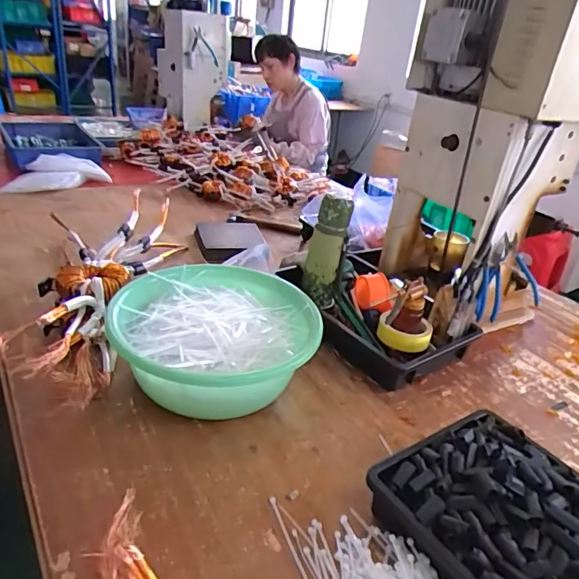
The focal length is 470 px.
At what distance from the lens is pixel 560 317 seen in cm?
107.8

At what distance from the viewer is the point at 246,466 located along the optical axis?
61.8 cm

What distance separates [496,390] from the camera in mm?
826

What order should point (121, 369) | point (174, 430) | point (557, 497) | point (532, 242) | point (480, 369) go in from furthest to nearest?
1. point (532, 242)
2. point (480, 369)
3. point (121, 369)
4. point (174, 430)
5. point (557, 497)

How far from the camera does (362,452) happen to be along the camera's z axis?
65.5 cm

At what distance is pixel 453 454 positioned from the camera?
0.576m

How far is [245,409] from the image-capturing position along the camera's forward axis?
0.668 metres

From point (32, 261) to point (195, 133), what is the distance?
0.877m

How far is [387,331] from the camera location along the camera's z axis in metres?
0.824

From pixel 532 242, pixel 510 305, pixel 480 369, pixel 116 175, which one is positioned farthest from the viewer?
pixel 532 242

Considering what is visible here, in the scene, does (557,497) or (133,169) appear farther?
(133,169)

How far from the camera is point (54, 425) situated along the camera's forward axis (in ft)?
2.106

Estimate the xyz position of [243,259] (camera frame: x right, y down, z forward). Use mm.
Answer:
(-93, -61, 955)

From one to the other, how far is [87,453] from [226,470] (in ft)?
0.580

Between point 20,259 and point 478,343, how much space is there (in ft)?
3.122

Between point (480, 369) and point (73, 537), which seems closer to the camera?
point (73, 537)

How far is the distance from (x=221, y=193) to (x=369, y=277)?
629mm

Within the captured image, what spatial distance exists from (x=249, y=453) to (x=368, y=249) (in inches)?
26.53

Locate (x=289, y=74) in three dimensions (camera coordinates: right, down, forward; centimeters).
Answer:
(-0.1, -87.5, 193.5)

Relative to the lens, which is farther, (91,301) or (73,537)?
(91,301)

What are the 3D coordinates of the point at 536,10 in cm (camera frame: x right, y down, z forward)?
(36.9, -41.8, 71.1)

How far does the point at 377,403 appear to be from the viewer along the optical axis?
0.757 metres

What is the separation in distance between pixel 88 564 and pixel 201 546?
11.3cm
